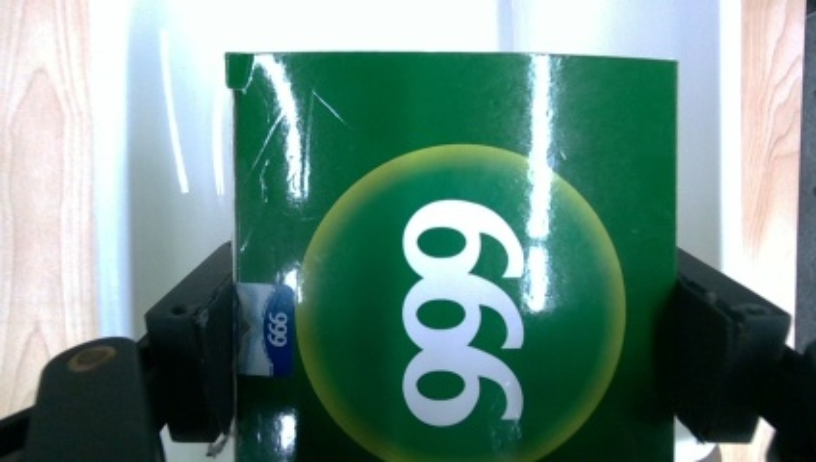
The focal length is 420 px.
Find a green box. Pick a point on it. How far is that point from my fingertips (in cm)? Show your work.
Where the fingertips would meet: at (440, 255), depth ≈ 11.2 cm
Green box: at (455, 178), depth ≈ 7.2 cm
Ahead = object depth − fingertip depth = 7.2 − 11.2 = -4.0 cm
Right of the fingertips ≈ -0.1 cm
Down from the fingertips ≈ -1.6 cm
Total distance = √(ahead² + right² + down²) = √((-4.0)² + (-0.1)² + (-1.6)²) = 4.3 cm
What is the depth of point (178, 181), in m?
0.217
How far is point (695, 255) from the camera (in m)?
0.279
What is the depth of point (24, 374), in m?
0.204
